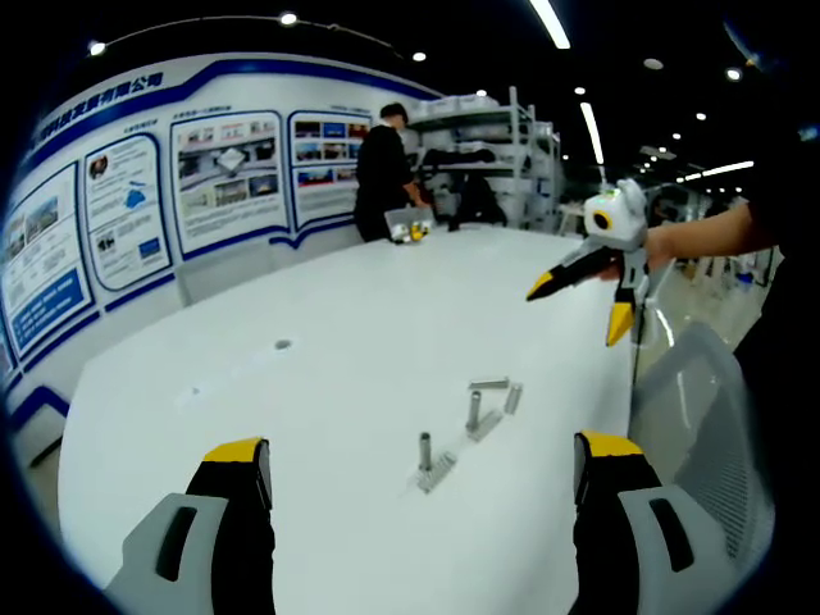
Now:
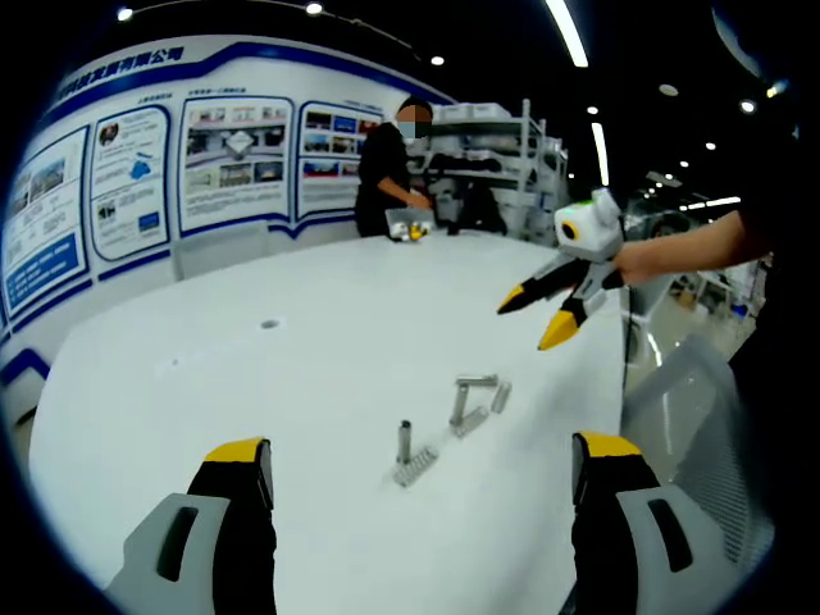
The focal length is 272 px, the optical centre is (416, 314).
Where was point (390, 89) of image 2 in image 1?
[375, 90]
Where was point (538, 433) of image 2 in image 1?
[551, 430]
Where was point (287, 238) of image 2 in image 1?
[289, 249]
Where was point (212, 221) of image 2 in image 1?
[212, 240]
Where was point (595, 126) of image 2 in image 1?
[584, 106]
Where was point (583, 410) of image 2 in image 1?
[593, 404]
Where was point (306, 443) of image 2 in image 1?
[332, 460]
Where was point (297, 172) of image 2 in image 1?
[292, 182]
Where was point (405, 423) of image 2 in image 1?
[424, 435]
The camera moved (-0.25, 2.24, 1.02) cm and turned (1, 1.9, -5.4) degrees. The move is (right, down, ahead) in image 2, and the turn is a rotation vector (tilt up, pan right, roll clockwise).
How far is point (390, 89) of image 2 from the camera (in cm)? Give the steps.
Same point in image 1: (375, 90)
Lens distortion: too large to triangulate
Depth: about 215.2 cm
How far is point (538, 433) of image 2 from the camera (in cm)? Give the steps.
Same point in image 1: (551, 430)
Lens distortion: too large to triangulate
Depth: about 28.5 cm
